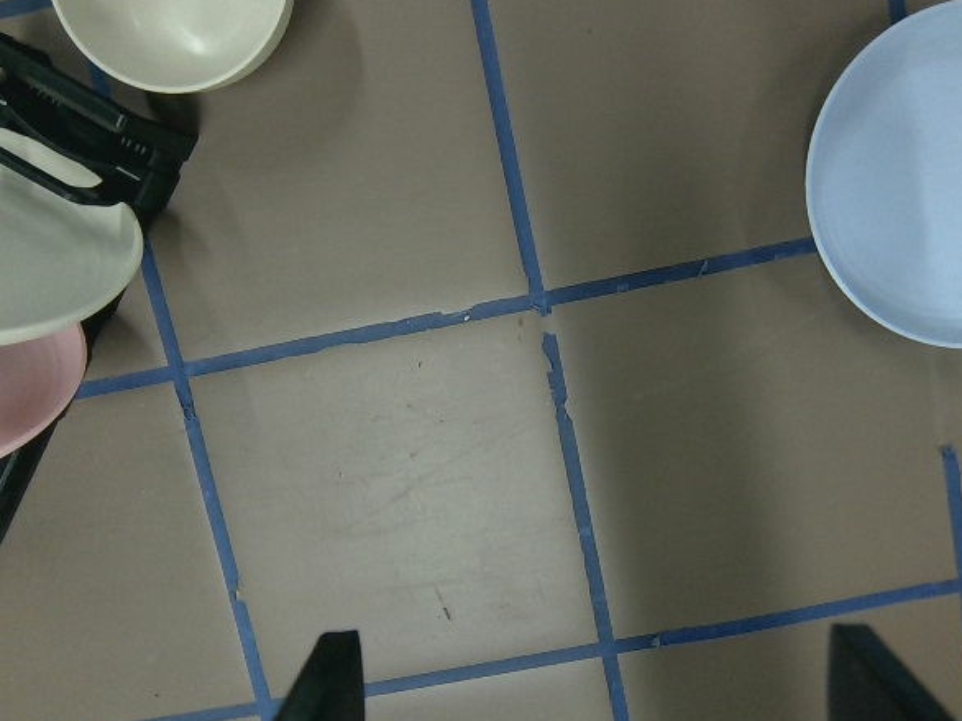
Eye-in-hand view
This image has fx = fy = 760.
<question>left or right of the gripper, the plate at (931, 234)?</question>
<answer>Right</answer>
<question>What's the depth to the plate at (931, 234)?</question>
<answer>468 mm</answer>
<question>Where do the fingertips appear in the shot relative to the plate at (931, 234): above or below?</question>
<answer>Below</answer>
